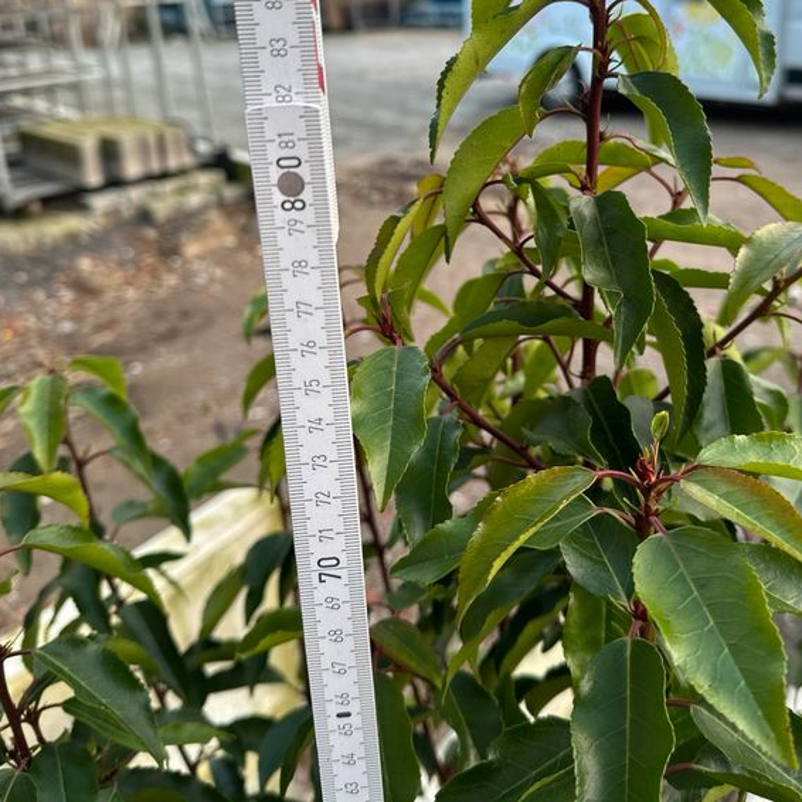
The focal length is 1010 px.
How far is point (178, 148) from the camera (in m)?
7.16
